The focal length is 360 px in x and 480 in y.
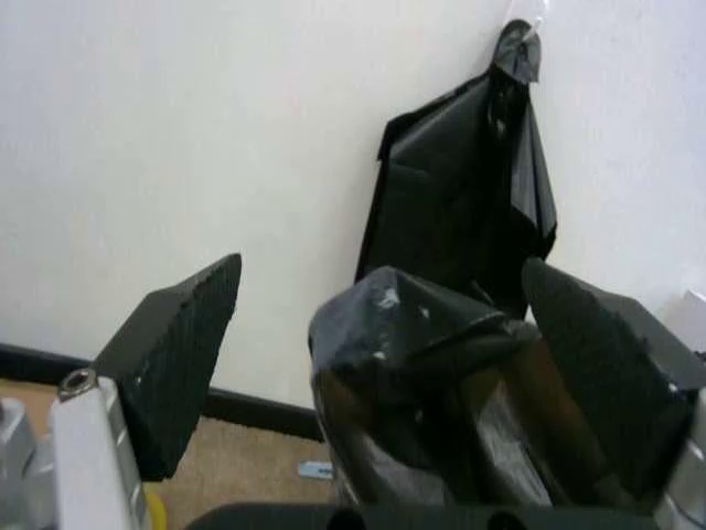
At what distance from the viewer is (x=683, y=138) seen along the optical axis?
58.2 centimetres

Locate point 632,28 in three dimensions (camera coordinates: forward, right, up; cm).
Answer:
(51.6, 41.2, 26.5)

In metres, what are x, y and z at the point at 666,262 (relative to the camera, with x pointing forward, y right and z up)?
(0.660, 0.589, 0.011)

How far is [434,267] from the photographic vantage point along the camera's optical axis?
57.6cm

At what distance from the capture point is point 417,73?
50.2cm

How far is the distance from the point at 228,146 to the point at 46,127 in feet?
0.765

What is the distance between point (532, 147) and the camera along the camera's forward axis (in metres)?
0.495

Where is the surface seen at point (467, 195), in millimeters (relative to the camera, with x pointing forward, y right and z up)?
(539, 176, 83)

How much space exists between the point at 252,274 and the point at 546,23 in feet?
1.692

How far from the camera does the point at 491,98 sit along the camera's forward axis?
501mm

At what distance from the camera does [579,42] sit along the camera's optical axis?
51.5 centimetres

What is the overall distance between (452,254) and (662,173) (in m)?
0.380

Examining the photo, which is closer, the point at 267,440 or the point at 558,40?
the point at 558,40

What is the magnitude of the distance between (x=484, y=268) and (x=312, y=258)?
279 millimetres

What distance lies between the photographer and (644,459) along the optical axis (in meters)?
0.077

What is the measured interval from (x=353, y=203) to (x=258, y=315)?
0.212 meters

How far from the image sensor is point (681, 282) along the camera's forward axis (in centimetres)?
67.9

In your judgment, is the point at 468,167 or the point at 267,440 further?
the point at 267,440

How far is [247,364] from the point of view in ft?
2.063

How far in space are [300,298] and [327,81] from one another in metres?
0.260
